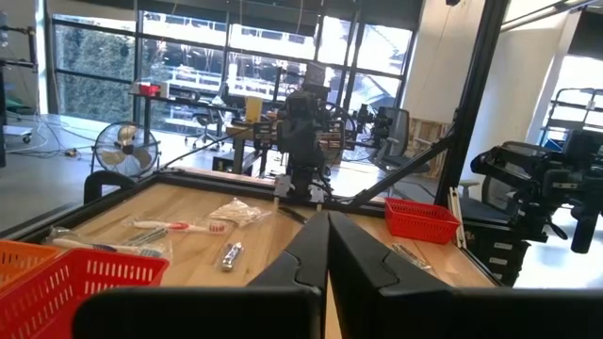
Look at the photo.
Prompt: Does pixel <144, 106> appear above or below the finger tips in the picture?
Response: above

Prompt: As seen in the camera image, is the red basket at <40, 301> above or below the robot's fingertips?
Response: below

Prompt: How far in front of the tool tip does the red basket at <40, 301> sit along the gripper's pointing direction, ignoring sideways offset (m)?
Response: 0.140 meters

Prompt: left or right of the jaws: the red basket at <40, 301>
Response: left

